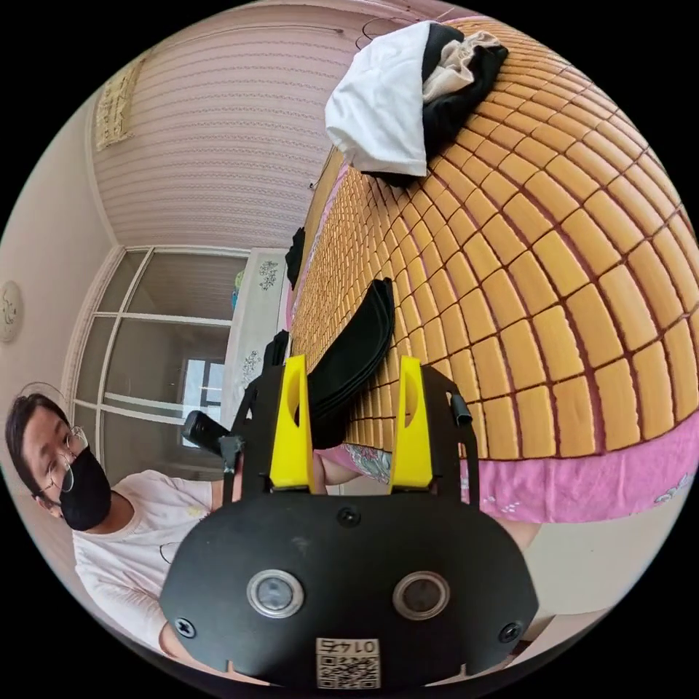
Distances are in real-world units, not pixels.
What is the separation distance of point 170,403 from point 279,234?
1.906m

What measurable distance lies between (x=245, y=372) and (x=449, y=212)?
167.4cm

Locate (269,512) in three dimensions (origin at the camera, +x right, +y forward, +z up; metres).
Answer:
(-0.022, 0.043, -0.042)

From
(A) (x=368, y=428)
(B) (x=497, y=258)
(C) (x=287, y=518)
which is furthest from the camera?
(A) (x=368, y=428)

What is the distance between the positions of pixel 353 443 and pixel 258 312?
1.681 metres

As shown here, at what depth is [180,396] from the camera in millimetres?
1418

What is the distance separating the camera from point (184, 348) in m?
1.546

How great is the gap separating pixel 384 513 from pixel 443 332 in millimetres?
147

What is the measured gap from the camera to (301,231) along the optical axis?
1532 mm

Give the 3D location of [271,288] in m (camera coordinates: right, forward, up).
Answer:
(-0.745, 1.779, 0.634)

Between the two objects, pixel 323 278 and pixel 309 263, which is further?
pixel 309 263

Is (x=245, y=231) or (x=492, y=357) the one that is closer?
(x=492, y=357)

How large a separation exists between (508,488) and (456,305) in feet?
0.447

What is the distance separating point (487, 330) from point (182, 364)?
2.150m

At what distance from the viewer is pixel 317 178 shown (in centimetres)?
128.3

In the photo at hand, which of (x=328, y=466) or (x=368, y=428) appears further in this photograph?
(x=328, y=466)

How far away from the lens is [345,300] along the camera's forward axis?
390 millimetres

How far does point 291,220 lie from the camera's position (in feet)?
5.438

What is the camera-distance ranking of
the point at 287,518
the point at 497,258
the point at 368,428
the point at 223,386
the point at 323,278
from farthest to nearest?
the point at 223,386, the point at 323,278, the point at 368,428, the point at 497,258, the point at 287,518

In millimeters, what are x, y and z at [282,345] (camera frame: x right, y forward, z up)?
(-396, 1143, 62)

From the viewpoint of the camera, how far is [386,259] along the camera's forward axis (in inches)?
9.93

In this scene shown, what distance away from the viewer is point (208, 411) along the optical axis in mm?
1487

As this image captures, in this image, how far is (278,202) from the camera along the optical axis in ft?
4.760
